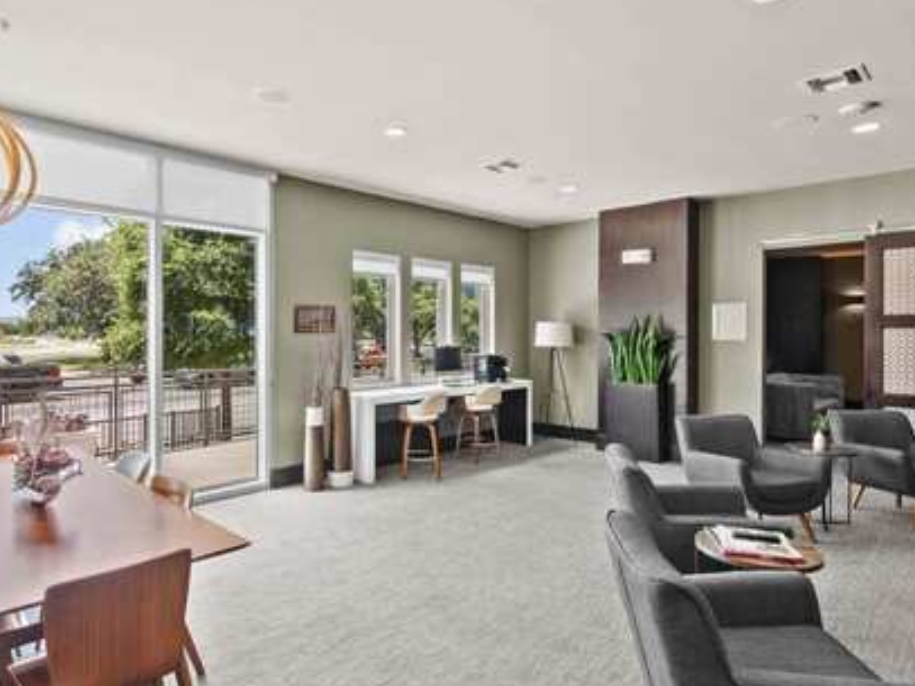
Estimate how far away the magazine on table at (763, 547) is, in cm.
255.1
